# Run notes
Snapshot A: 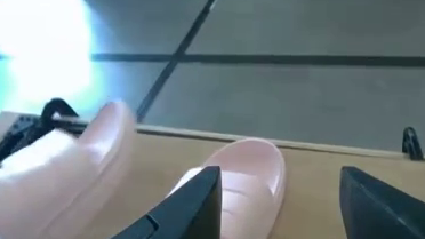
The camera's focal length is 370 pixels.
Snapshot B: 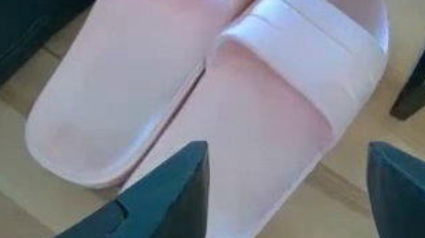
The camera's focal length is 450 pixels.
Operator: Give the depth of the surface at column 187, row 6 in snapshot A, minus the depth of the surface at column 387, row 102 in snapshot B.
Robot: 2.53 meters
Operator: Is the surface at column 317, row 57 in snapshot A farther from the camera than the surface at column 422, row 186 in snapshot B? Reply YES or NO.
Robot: YES
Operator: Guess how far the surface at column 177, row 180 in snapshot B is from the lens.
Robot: around 0.08 meters
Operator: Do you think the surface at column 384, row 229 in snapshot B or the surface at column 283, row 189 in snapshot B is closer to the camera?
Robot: the surface at column 384, row 229 in snapshot B
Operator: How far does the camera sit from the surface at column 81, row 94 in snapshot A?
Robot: around 2.56 meters
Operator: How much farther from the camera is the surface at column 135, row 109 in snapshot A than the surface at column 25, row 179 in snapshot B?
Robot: 1.94 meters
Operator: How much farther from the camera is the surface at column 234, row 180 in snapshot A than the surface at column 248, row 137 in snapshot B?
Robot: 0.07 meters
